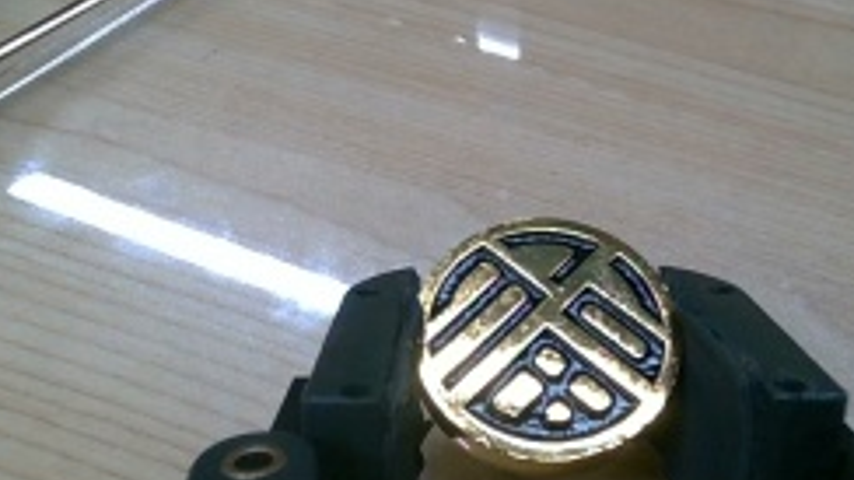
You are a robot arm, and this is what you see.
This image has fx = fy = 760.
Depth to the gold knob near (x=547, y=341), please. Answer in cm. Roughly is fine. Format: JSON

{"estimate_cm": 9}

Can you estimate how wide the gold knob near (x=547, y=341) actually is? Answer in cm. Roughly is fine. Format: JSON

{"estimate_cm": 3}

